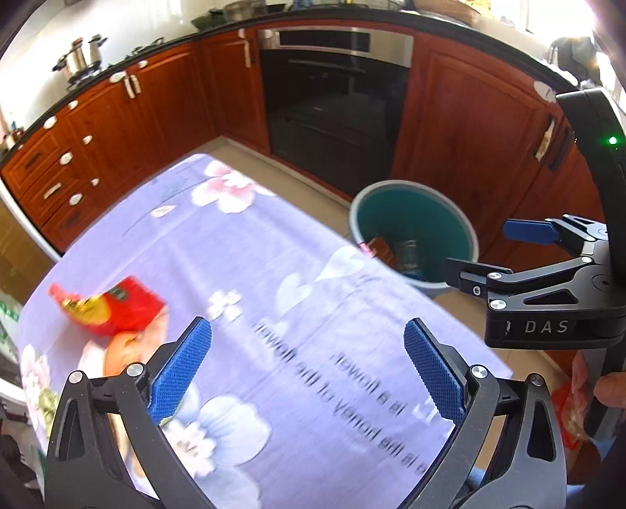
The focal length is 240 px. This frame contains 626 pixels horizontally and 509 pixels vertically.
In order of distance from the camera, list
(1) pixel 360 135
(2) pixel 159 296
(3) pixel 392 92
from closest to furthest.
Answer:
(2) pixel 159 296
(3) pixel 392 92
(1) pixel 360 135

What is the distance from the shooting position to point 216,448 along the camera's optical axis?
15.1cm

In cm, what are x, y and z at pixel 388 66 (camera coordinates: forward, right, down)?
(43.4, 20.4, -46.3)

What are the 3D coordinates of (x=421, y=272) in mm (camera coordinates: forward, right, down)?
(470, 246, 39)

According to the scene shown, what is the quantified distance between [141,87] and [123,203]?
3.116 ft

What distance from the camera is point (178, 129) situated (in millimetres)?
1086

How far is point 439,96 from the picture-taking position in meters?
0.40

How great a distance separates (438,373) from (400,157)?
0.66 metres

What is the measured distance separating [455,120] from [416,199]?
236 millimetres

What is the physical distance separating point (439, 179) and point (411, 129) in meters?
0.15

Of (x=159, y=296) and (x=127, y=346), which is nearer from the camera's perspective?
(x=127, y=346)

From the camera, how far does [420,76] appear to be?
0.39 meters

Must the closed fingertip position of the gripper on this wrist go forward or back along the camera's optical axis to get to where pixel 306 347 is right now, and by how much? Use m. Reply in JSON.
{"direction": "forward", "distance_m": 0.081}

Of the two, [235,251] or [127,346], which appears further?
[235,251]

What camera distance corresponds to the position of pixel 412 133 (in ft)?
1.72

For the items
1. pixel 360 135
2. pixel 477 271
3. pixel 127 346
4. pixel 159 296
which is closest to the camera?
pixel 477 271

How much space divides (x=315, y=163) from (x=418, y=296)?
807mm

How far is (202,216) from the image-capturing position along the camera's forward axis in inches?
12.52

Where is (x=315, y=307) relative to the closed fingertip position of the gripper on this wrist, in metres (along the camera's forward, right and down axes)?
(0.105, 0.009, 0.018)

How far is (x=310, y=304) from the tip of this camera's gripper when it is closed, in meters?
0.11

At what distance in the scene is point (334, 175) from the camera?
886mm

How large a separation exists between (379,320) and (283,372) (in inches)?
4.13

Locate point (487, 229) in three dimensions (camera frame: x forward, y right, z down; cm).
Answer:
(51.5, 49.4, -6.7)

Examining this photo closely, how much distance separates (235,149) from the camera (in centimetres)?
130.8

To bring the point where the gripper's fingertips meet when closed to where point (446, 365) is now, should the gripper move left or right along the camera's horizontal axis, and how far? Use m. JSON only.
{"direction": "right", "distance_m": 0.051}

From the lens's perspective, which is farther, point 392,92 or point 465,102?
point 392,92

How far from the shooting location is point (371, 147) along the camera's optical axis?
66.2 centimetres
